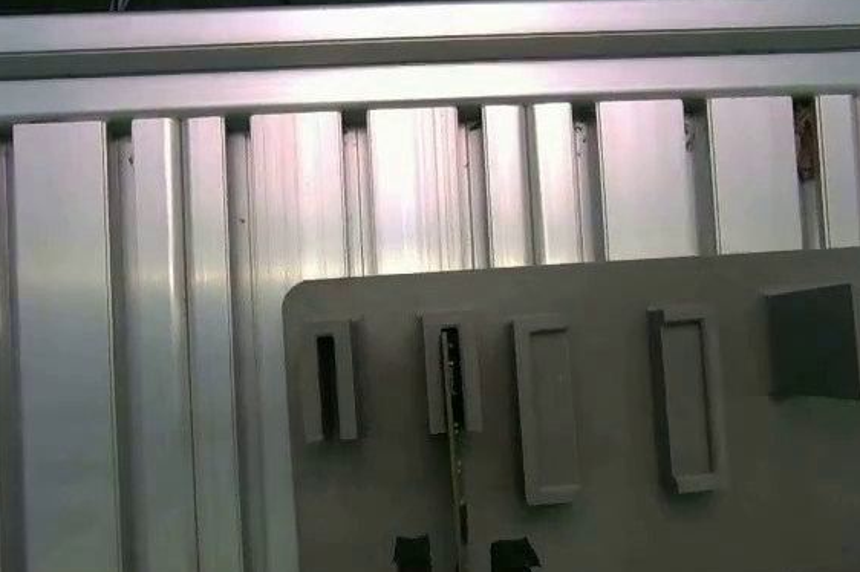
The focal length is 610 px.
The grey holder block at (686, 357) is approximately 2 centimetres in width.
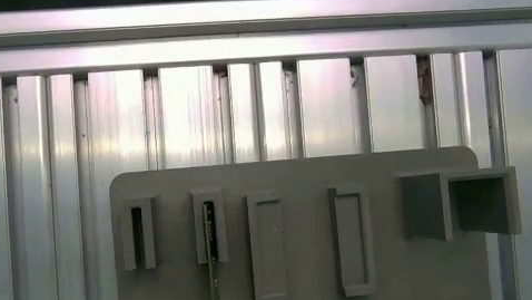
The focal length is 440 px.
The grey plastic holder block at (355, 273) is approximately 2 centimetres in width.
